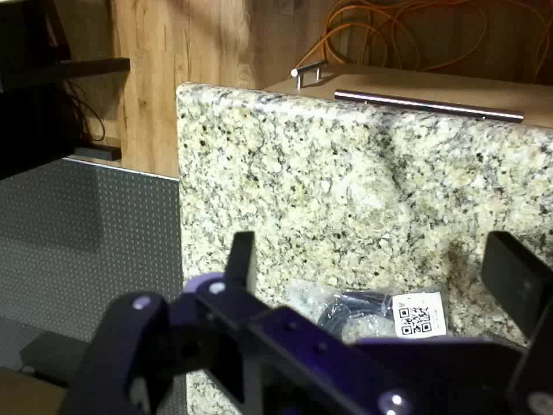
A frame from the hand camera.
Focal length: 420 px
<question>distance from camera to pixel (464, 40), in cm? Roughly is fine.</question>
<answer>108 centimetres</answer>
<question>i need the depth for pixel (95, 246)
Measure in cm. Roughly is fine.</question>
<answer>179 centimetres</answer>
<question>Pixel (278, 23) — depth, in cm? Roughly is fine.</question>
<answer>123 centimetres</answer>
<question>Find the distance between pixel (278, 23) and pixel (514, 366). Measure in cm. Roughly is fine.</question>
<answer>128 centimetres</answer>
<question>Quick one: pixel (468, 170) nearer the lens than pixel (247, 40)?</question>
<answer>yep</answer>
